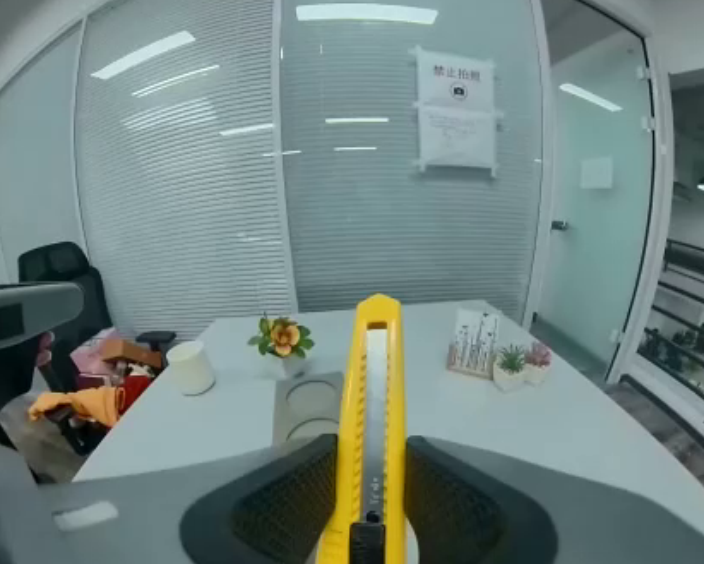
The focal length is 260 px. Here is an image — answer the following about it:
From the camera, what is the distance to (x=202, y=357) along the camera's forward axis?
1.621 feet

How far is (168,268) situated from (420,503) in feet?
4.280

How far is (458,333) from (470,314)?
1.87 inches

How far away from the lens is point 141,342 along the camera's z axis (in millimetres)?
1086

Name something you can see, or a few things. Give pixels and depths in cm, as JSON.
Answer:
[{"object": "yellow utility knife", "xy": [370, 438], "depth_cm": 9.7}]

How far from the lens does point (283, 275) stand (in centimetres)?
106.0

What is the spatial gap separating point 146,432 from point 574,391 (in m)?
0.828

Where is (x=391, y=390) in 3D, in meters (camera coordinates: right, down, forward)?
(0.016, 0.046, 0.104)

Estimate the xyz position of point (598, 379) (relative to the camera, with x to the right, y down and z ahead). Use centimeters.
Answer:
(169.2, 63.0, 125.2)

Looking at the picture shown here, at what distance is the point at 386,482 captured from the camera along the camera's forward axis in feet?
0.279

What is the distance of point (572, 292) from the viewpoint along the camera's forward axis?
5.310 ft

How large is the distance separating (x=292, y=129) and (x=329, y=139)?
0.148 m

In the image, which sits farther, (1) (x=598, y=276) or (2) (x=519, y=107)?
(1) (x=598, y=276)

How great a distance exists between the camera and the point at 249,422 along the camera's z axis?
40.3cm

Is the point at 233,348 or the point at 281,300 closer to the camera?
the point at 233,348

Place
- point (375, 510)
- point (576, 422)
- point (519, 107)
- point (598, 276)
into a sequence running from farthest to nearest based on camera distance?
point (598, 276) > point (519, 107) > point (576, 422) > point (375, 510)

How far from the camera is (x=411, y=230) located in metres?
1.008

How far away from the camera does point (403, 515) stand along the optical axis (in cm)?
7.8
